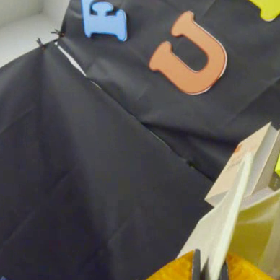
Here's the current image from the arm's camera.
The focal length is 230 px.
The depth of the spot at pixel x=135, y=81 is 1088 millimeters.
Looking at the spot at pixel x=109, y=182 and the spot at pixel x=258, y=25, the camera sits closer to the spot at pixel x=258, y=25.
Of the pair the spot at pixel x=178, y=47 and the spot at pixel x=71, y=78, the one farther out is the spot at pixel x=71, y=78.
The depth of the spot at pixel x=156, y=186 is 1035 millimeters.
